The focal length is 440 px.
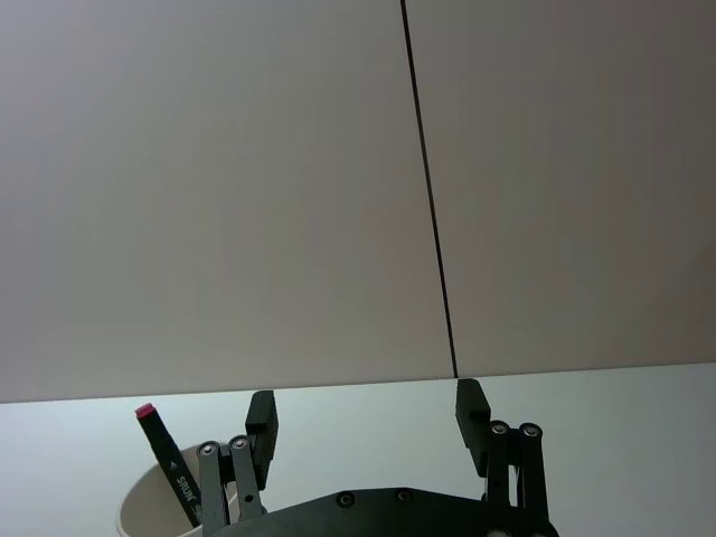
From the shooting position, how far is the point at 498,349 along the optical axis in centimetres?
53.5

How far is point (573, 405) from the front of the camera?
477 mm

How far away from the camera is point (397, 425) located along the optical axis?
1.641 ft

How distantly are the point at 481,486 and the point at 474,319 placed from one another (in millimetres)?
185

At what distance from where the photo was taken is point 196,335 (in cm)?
60.4

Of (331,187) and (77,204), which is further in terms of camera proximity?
(77,204)

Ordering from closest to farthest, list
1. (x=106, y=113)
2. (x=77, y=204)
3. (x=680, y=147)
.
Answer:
(x=680, y=147)
(x=106, y=113)
(x=77, y=204)

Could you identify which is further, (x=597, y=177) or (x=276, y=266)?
(x=276, y=266)

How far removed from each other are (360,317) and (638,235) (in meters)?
0.316

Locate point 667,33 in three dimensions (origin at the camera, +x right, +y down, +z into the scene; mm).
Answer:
(271, -205, 380)

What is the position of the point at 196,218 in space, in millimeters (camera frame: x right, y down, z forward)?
(-192, -61, 533)

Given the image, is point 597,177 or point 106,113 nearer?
point 597,177

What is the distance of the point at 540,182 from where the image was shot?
0.449m

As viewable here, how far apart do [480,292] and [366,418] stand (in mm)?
200

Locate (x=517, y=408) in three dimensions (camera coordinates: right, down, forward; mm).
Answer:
(181, 156, 489)

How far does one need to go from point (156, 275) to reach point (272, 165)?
227mm

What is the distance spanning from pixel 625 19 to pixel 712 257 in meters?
0.253

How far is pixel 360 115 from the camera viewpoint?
1.488 feet

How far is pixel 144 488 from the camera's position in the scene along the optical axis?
12.79 inches

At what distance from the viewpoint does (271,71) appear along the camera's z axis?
451mm

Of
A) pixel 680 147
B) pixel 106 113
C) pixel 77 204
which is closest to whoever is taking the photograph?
pixel 680 147

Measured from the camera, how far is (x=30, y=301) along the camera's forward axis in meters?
0.633

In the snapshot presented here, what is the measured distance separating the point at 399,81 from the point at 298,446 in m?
0.408
